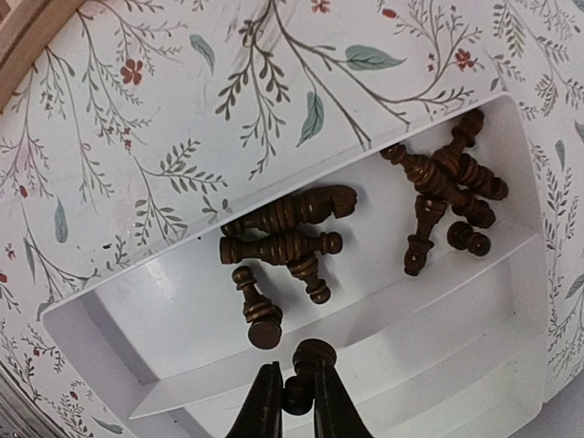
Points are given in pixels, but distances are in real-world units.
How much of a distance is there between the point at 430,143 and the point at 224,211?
0.11 metres

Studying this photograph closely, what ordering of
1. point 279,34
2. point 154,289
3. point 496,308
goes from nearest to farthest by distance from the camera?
point 279,34 < point 154,289 < point 496,308

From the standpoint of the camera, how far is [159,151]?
0.14 m

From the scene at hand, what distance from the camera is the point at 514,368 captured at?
0.19 meters

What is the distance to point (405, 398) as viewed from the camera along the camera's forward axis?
179 mm

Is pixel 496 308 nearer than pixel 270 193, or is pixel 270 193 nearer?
pixel 270 193

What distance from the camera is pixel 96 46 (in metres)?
0.13

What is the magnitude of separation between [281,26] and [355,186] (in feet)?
0.29

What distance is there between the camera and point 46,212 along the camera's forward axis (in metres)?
0.14

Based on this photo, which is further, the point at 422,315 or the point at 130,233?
the point at 422,315

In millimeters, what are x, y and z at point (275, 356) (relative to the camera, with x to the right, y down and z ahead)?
(-10, 76, 158)

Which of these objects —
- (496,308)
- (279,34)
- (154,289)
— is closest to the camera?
(279,34)

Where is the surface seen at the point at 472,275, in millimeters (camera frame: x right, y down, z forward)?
(91, 30, 138)

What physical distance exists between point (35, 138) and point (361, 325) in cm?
21.0

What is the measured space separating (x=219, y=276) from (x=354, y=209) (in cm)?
7.7

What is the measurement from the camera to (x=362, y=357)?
17.6 centimetres

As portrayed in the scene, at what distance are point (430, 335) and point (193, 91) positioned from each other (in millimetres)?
198

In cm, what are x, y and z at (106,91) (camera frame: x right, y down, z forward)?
(-9.8, -6.5, 13.4)

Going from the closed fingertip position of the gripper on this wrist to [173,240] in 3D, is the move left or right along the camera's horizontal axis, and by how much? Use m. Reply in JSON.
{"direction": "left", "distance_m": 0.063}

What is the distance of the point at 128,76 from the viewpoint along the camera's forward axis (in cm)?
13.3

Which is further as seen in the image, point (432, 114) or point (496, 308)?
point (496, 308)

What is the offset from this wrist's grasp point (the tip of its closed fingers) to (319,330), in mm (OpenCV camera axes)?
(13, 9, 66)

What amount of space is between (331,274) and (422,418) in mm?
158

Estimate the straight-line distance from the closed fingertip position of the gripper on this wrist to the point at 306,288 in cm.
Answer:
6.5

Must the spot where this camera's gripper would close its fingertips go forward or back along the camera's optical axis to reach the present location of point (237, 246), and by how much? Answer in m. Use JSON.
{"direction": "forward", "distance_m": 0.050}

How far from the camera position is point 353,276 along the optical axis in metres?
0.16

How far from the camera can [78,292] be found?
0.15 metres
